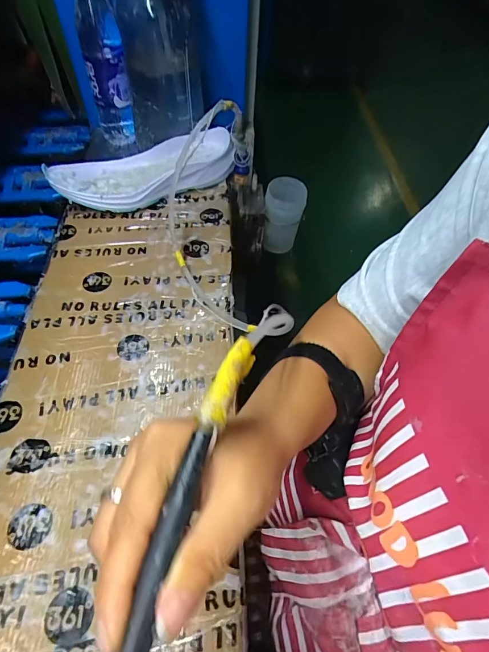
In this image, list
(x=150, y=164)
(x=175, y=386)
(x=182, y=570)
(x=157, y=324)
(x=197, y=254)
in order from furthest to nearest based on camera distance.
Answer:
1. (x=150, y=164)
2. (x=197, y=254)
3. (x=157, y=324)
4. (x=175, y=386)
5. (x=182, y=570)

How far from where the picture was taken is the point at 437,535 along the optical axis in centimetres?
17.8

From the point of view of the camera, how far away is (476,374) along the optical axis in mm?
177

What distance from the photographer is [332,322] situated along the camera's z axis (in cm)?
31.4

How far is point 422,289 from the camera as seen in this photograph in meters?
0.250

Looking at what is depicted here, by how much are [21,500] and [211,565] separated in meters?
0.255

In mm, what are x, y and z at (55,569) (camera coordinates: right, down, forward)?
(-147, 188, 297)

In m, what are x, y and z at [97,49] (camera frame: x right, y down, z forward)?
(-0.214, -0.403, 0.555)

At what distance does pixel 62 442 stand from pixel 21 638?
140 millimetres

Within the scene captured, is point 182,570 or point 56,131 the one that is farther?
point 56,131

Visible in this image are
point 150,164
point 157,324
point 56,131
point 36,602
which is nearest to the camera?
point 36,602

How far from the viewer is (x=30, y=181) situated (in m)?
0.647

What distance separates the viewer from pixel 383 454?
0.216m

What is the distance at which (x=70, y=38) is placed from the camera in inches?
22.21

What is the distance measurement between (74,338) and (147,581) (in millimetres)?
326

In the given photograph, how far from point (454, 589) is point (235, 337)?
299 millimetres

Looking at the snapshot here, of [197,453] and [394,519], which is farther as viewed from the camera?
[394,519]

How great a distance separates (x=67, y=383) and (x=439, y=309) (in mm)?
347

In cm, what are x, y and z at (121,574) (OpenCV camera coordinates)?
(-4.5, 9.0, 13.9)

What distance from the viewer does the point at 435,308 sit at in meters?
0.214

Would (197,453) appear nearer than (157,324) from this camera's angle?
Yes

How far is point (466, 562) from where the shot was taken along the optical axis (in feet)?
0.542

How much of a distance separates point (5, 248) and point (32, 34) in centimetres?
36.7
